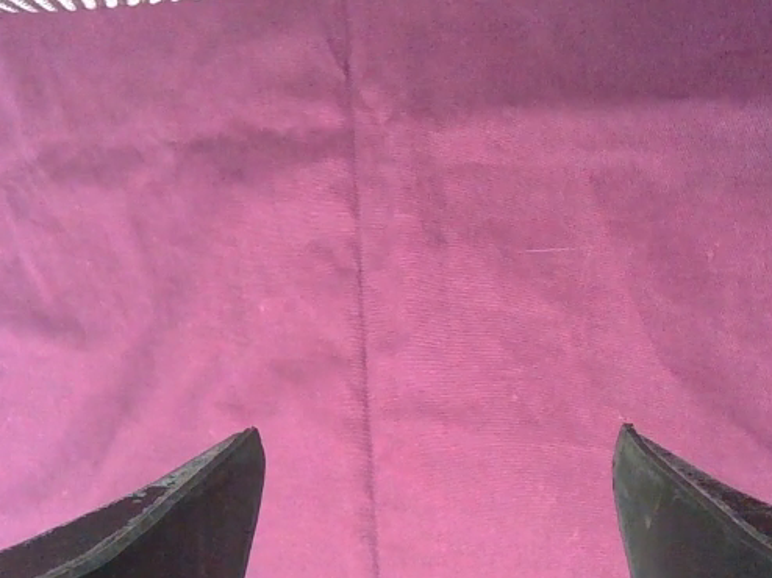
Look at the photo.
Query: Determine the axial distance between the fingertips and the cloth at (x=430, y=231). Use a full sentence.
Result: Moving straight along its axis, the tool tip reaches the level of the cloth at (x=430, y=231) after 4.2 in.
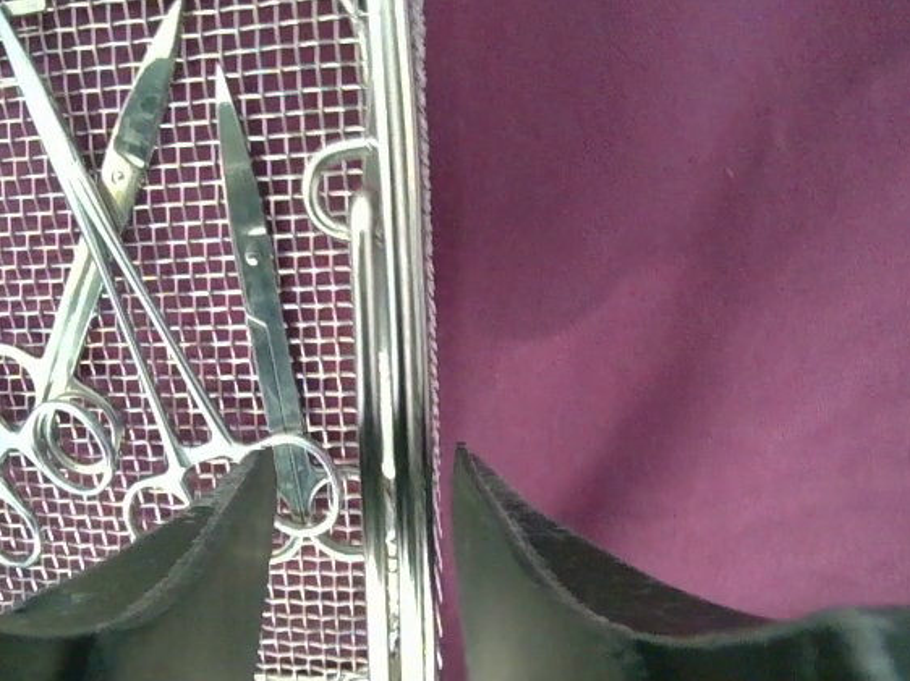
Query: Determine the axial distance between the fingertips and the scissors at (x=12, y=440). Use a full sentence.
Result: Moving straight along its axis, the tool tip reaches the level of the scissors at (x=12, y=440) after 1.5 in.
